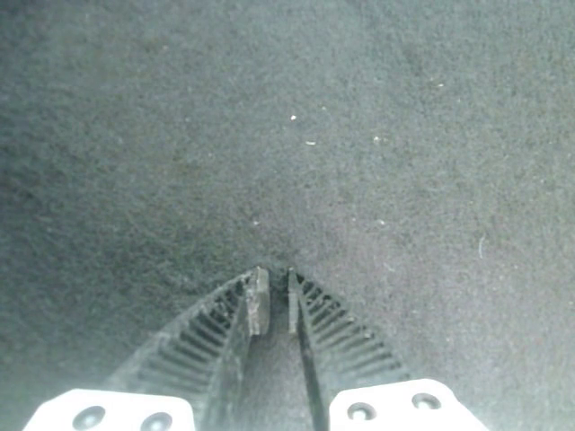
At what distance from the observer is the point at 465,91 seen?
15.0 centimetres

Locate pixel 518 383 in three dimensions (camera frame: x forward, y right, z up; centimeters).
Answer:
(15.5, 8.4, -6.4)

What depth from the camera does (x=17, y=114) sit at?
0.424ft

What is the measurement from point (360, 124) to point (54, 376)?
134 mm

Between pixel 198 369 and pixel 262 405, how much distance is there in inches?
2.41

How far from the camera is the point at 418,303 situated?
5.88 inches

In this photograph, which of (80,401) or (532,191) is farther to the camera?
(532,191)

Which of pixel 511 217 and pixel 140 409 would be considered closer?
pixel 140 409

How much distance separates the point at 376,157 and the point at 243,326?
0.248ft

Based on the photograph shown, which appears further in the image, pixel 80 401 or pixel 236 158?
pixel 236 158

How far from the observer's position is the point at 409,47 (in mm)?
147

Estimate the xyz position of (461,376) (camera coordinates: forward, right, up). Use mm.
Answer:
(152, 60, -60)

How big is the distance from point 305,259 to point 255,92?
0.061 metres

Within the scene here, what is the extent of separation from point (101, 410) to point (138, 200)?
0.078 metres

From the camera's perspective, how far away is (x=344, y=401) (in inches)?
2.99

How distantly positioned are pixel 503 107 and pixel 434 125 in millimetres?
28

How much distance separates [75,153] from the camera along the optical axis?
13.2 cm

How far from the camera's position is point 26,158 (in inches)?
5.12

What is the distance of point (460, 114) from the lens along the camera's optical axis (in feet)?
0.493

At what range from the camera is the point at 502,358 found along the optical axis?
154 mm

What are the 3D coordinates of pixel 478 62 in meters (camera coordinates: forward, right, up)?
(0.151, 0.066, 0.057)
